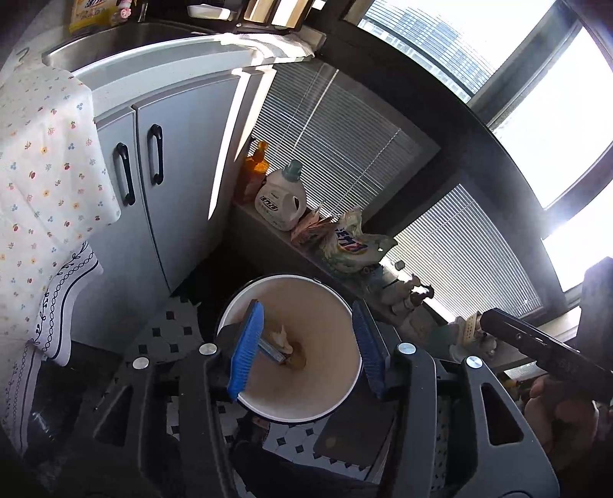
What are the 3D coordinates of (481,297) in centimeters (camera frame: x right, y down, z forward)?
(68.1, 20.1, 71.7)

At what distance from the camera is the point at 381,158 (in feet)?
1.992

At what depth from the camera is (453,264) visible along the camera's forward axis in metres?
0.698

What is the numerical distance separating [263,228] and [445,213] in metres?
0.601

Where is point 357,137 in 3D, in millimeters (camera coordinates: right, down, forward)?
(144, -300, 598)

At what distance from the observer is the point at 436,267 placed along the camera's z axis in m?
0.746

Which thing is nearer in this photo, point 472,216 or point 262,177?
point 472,216

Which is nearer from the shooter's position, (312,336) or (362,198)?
(312,336)

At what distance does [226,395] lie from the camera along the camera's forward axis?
0.062 metres

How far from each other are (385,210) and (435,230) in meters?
0.173

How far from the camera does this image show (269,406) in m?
0.317

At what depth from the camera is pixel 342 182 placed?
0.717 metres

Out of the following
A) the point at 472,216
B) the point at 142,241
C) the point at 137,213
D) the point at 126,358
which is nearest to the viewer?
the point at 137,213

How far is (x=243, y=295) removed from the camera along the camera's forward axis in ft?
1.122

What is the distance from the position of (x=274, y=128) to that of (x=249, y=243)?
1.466 feet

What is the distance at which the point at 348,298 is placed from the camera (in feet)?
2.830

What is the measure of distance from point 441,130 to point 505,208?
0.292 metres

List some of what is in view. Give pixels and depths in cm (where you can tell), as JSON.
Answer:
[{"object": "floral tablecloth", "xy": [42, 185]}, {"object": "crumpled white tissue", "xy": [281, 338], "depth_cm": 51.0}, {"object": "white trash bin", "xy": [338, 402], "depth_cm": 30.8}]
